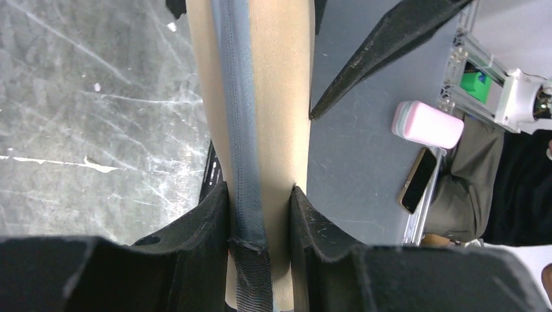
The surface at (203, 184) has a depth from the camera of 0.38 m.
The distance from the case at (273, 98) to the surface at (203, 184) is 0.28 m.
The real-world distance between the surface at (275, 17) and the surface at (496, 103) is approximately 0.90 m.
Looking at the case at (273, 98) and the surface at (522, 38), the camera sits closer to the case at (273, 98).
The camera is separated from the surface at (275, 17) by 0.11 m.
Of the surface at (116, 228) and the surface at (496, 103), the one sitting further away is the surface at (496, 103).
